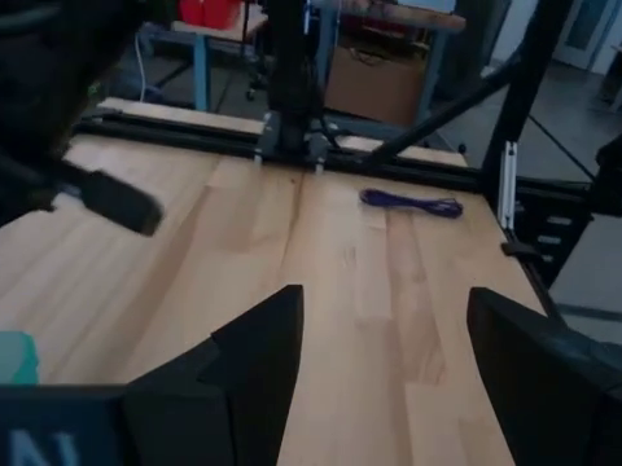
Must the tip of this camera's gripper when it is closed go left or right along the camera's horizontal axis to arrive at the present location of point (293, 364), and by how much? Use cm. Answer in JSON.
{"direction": "left", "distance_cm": 2.5}

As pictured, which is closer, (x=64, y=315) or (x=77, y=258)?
(x=64, y=315)

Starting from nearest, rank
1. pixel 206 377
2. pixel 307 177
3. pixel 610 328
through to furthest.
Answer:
pixel 206 377 < pixel 307 177 < pixel 610 328

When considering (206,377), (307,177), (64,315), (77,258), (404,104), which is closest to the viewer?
(206,377)

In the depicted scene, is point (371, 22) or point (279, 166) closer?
point (279, 166)

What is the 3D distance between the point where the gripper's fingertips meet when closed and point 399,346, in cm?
35.2

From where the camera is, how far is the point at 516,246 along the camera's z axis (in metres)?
0.610

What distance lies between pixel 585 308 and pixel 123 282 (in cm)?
214.1

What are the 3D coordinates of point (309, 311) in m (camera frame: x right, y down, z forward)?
(-0.001, 0.086, 0.466)

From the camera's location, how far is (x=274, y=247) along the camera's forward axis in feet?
1.812

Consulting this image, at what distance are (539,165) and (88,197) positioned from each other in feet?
11.933

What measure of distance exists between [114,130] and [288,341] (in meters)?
0.777

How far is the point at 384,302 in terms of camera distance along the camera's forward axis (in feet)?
1.605

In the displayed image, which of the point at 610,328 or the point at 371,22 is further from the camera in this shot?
the point at 371,22

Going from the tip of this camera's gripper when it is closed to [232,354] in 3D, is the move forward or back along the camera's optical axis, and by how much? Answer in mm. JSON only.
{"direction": "back", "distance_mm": 38}

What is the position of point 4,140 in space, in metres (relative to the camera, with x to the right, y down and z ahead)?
(-0.143, -0.044, 0.212)

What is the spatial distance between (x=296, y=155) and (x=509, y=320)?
68.9 centimetres

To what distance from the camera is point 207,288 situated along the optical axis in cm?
48.0

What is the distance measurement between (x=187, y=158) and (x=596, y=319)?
2.010m

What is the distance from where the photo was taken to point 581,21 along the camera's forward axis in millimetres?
5122

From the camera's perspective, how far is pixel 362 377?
401 millimetres

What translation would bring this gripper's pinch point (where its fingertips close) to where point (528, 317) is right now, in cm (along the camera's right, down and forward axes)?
(2.3, -0.3, -2.6)

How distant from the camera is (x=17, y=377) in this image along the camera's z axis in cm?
31.3

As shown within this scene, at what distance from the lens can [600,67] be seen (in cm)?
517.5

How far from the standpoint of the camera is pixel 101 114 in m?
0.799

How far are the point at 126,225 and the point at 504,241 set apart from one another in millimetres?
573

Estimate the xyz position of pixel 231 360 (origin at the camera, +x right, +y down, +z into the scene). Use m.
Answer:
(-0.012, 0.020, 0.067)
